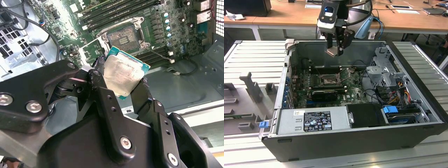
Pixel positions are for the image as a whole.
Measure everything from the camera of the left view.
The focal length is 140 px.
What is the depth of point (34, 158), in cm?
5.4
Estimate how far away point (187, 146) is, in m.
0.093
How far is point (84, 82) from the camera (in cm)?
10.8
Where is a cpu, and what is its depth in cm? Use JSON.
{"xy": [124, 75], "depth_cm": 13.8}
